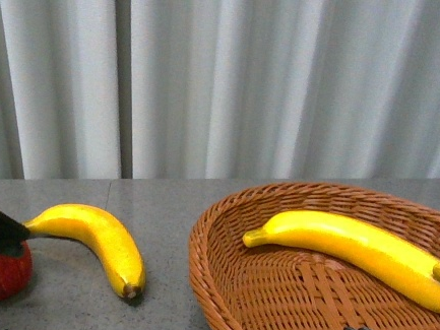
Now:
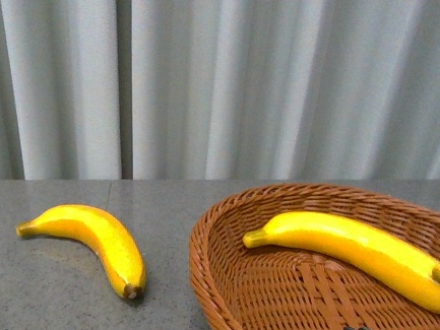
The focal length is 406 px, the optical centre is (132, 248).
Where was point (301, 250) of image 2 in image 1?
[301, 249]
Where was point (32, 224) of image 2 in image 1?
[31, 224]
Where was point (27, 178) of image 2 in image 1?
[27, 177]
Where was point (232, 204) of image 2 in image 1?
[231, 203]
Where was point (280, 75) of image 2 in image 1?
[280, 74]
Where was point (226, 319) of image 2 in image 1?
[225, 318]
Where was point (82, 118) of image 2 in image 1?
[82, 117]
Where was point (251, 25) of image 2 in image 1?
[251, 24]
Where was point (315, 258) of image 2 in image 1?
[315, 257]
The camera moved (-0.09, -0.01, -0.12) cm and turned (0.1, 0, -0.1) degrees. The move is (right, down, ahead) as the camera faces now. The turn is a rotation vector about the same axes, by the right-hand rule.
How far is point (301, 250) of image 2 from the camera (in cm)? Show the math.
In image 1: (301, 249)
Lens distortion: small
With the camera's turn undone = (301, 249) rotated by (-0.1, 0, 0.1) degrees = (301, 250)
Parallax in x = 301 - 301 = 0 px, too small to triangulate
Depth by eye: about 41.5 cm
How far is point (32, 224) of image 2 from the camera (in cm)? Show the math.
In image 1: (31, 224)
Lens distortion: small
With the camera's turn undone = (31, 224) rotated by (-0.1, 0, 0.1) degrees = (31, 225)
Parallax in x = 31 - 32 = -1 px, too small to triangulate
Depth by eye: about 46.4 cm
